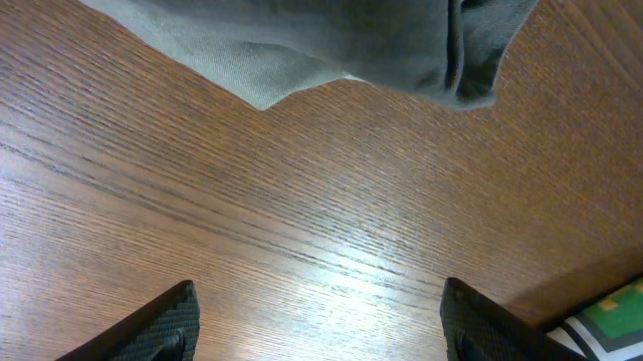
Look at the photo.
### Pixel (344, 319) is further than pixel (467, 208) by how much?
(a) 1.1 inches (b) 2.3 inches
(a)

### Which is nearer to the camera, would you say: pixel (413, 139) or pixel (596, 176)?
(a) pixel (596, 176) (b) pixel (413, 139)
(b)

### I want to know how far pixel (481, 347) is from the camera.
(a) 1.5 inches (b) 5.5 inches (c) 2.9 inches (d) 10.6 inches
(c)

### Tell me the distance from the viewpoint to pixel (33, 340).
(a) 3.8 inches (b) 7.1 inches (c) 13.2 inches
(b)

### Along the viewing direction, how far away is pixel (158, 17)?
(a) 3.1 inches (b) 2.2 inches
(a)

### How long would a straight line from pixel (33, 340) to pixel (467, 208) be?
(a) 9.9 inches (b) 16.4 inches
(a)

